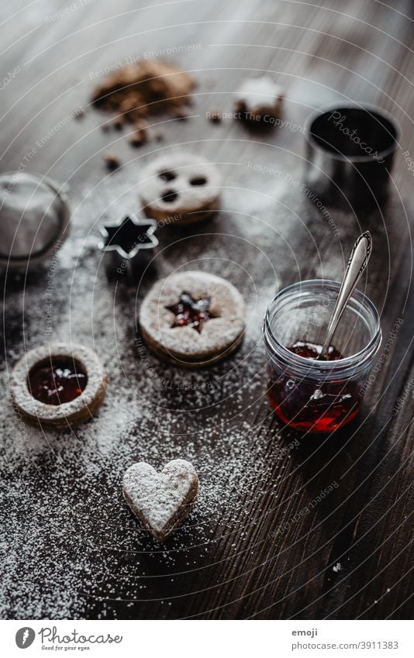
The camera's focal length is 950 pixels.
What width must the gripper clear to close on the glass jam jar at (301, 347) in metres? Digits only.
Answer: 0.058
camera to the glass jam jar at (301, 347) distance pls
(in metres) Digits only.
Answer: 0.526
In the real world, how wide is the heart-shaped cookie at (160, 494) in metres? Digits only.
Answer: 0.039
Can you estimate how wide the cookie with star cutout at (192, 319) actually is in metres? Digits only.
Answer: 0.062
